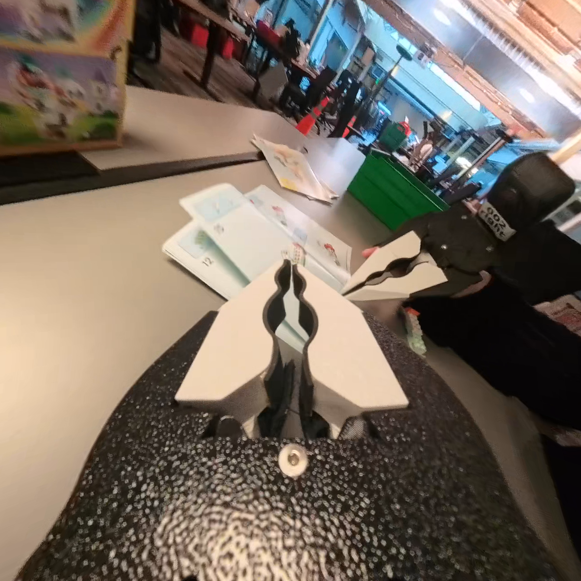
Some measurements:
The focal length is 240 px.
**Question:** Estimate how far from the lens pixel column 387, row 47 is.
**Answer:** 4.938 m.

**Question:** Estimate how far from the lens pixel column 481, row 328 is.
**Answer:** 0.335 m.

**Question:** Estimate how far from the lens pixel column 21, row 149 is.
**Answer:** 0.179 m.

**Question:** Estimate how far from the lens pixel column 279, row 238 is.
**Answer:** 0.277 m.

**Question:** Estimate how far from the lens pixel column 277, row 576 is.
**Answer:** 0.037 m.

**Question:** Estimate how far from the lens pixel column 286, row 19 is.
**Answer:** 4.942 m.

